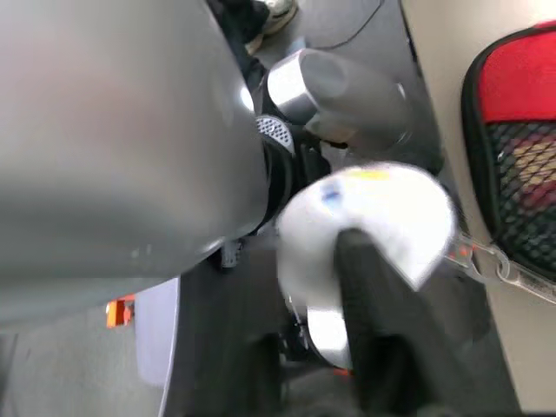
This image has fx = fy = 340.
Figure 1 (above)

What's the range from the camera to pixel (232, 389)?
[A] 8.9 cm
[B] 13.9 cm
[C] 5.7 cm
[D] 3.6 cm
[C] 5.7 cm
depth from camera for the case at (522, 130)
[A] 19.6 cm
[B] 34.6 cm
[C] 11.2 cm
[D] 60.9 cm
[A] 19.6 cm
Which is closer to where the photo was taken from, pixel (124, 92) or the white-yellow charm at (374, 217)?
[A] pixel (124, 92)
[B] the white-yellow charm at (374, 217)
[A] pixel (124, 92)
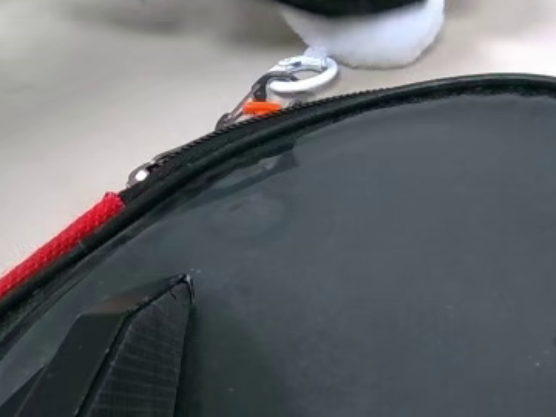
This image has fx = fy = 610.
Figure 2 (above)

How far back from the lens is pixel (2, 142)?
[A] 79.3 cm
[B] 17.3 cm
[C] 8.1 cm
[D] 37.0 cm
[B] 17.3 cm
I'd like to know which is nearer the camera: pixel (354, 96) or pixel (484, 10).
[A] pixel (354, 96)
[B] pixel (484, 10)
[A] pixel (354, 96)
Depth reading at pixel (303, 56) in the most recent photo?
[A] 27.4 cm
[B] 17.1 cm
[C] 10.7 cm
[B] 17.1 cm
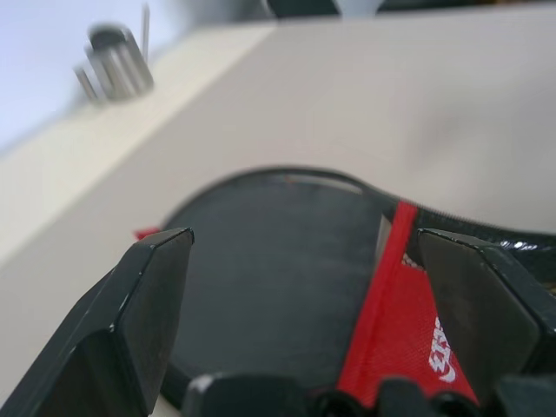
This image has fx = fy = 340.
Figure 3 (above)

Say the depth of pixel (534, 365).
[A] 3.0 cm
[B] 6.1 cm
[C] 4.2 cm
[B] 6.1 cm
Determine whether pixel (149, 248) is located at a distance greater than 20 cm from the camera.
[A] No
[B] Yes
[A] No
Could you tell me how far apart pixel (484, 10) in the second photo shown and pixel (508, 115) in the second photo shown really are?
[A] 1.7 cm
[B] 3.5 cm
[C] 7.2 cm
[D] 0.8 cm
[C] 7.2 cm
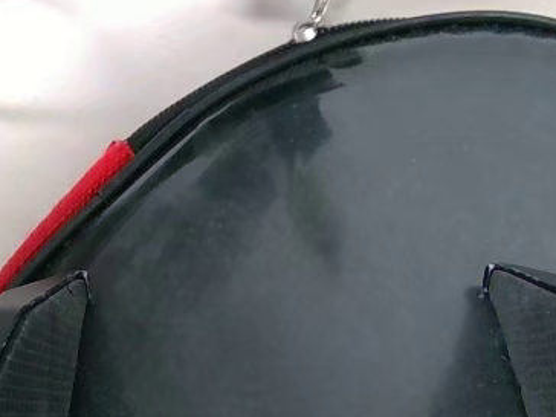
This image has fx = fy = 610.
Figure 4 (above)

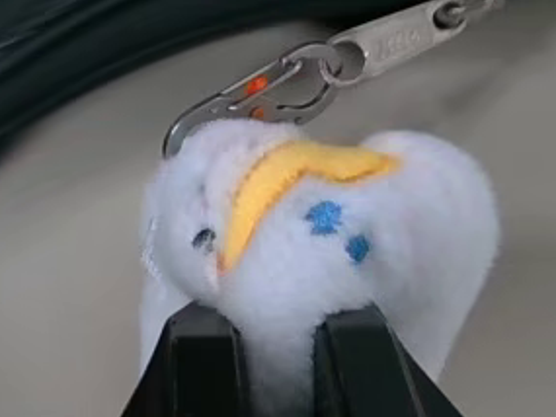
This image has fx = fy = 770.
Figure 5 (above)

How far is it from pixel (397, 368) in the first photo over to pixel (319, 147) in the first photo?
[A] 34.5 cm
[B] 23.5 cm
[B] 23.5 cm
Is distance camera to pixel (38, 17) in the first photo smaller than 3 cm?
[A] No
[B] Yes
[A] No
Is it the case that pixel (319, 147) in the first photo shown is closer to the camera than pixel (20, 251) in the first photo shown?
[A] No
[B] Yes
[A] No
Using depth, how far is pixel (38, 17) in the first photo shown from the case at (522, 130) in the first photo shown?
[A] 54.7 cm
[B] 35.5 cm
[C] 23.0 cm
[C] 23.0 cm
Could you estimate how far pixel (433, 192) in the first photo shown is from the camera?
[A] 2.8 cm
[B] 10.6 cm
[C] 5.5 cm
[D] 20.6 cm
[B] 10.6 cm
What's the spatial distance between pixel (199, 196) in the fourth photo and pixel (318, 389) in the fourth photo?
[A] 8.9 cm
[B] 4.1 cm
[B] 4.1 cm
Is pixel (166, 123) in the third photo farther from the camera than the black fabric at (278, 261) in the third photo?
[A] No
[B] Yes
[B] Yes
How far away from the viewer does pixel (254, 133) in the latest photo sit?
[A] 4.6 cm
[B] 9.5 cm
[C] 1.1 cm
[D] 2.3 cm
[B] 9.5 cm
